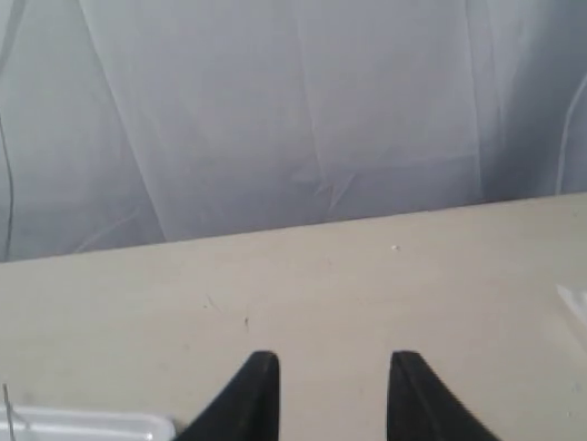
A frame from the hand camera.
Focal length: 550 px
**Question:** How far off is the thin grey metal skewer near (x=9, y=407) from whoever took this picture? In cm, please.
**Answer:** Close to 44.5 cm.

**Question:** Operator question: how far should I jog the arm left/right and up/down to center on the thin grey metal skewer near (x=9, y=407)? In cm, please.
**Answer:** Slide 26.0 cm left and 20.5 cm down.

